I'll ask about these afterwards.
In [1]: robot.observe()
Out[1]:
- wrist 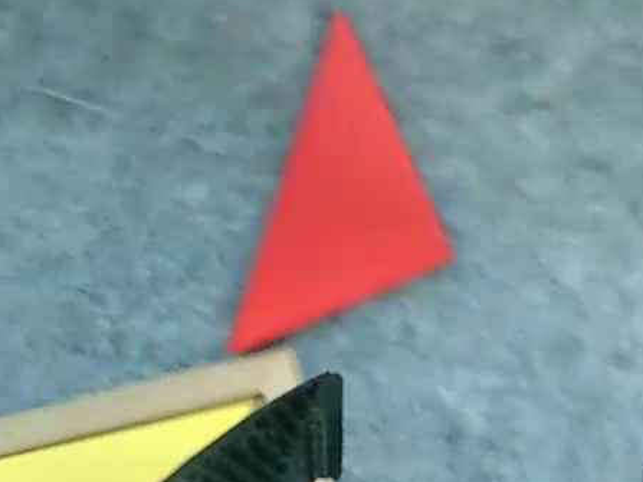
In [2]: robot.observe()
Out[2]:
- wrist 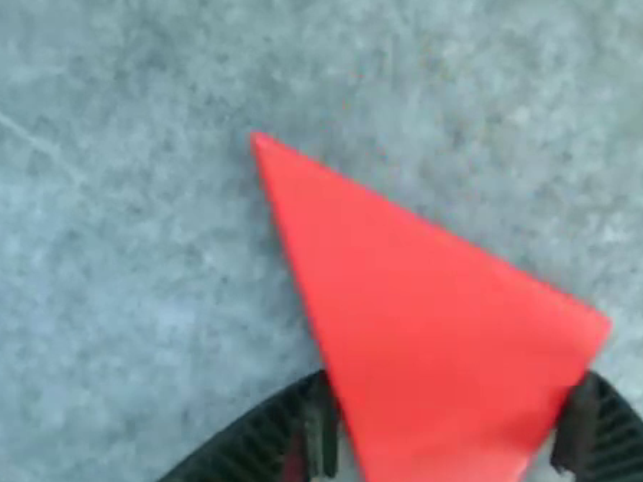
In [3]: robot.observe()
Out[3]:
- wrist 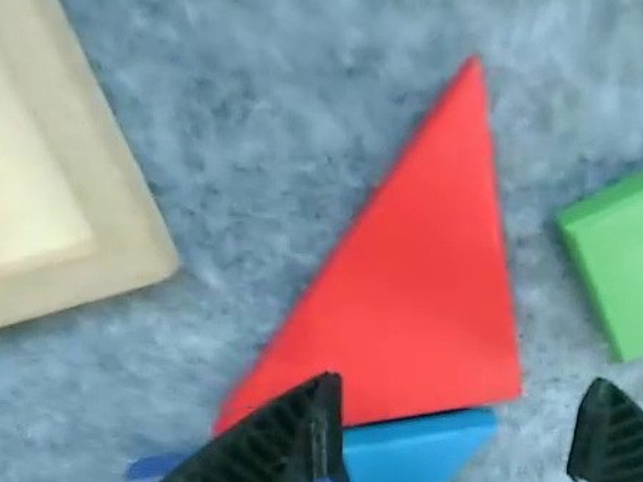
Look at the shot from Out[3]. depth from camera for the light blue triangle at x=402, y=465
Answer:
13.6 centimetres
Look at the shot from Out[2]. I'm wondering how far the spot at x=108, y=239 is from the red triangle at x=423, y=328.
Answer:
5.7 centimetres
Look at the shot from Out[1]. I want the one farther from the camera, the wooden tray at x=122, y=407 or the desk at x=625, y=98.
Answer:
the wooden tray
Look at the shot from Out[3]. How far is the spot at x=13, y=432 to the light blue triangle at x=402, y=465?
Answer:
8.7 centimetres
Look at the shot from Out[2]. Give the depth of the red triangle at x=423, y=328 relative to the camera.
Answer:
10.6 centimetres
